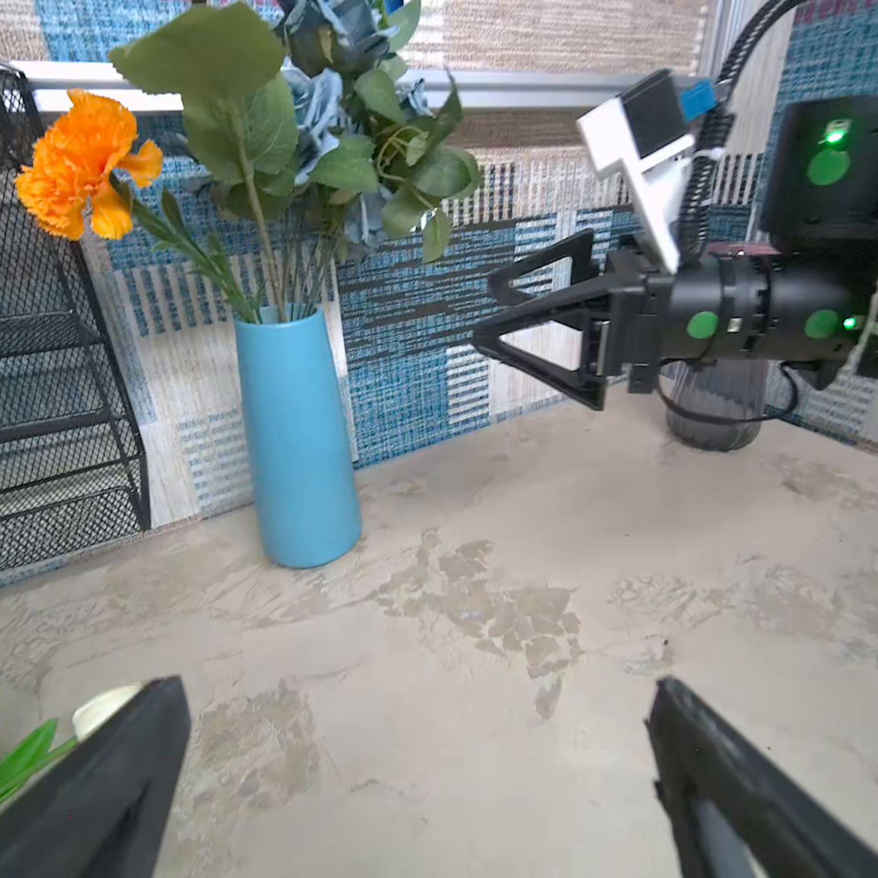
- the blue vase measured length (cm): 20.9
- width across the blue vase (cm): 8.3
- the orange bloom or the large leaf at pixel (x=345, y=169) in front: orange bloom
